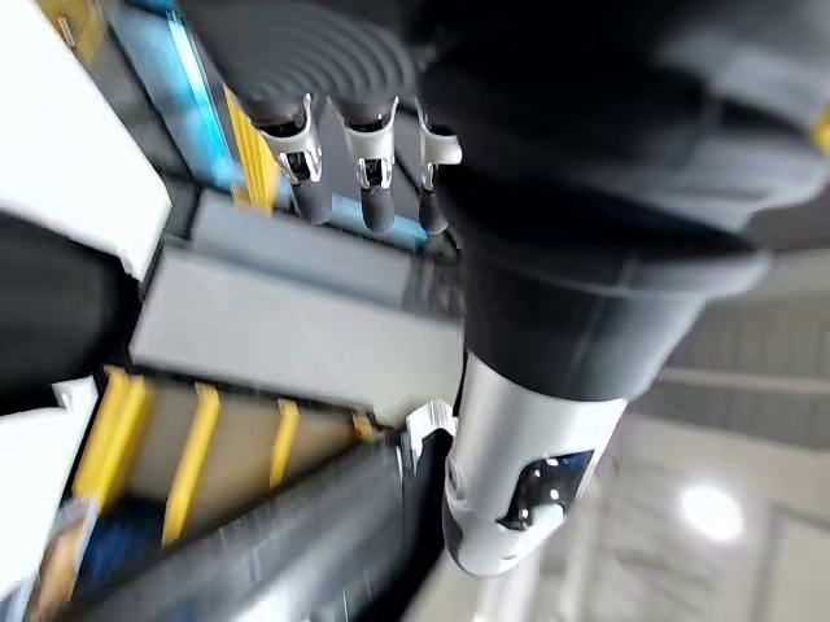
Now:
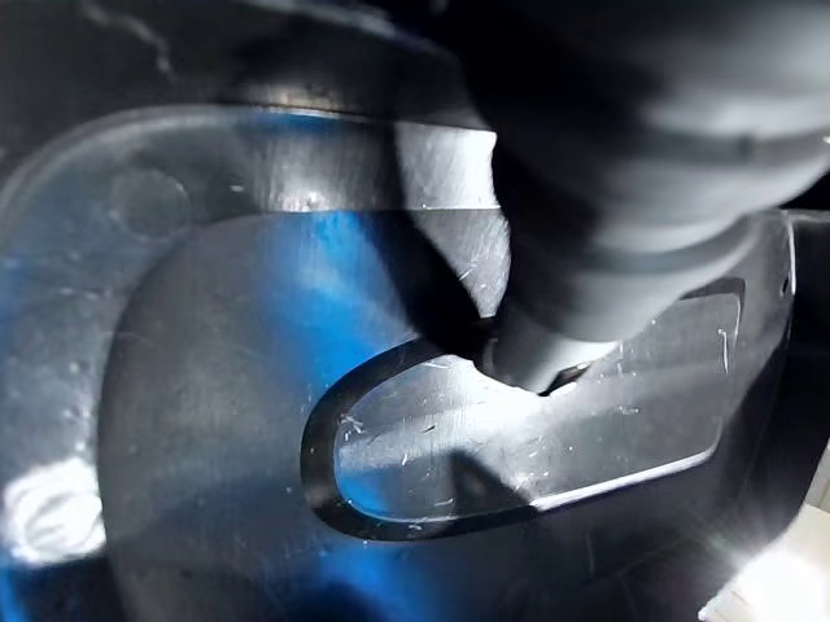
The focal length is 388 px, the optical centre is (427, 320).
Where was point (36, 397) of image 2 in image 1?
out of view
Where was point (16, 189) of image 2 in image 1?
out of view
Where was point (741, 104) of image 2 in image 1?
moved
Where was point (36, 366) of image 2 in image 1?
out of view
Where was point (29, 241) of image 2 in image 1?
out of view
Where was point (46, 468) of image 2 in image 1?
out of view
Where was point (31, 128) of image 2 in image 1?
out of view
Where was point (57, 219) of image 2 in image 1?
out of view
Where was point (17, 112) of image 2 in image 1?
out of view
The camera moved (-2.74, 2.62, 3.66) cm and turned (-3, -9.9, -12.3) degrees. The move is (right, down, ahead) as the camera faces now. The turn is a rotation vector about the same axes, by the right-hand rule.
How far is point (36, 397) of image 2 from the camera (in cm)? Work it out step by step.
Same point in image 1: out of view, so can't triangulate
Depth by eye ~ 12.5 cm
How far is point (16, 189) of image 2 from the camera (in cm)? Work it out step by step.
Same point in image 1: out of view, so can't triangulate
Depth by eye ~ 9.1 cm
